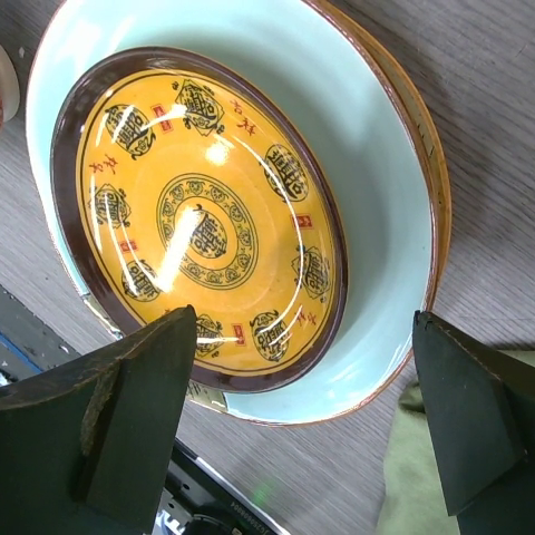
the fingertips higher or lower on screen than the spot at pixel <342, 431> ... Higher.
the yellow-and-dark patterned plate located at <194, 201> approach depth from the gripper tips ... 6.0 centimeters.
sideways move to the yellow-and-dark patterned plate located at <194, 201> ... Left 4.7 centimeters.
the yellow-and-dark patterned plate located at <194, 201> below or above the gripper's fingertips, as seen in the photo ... Above.
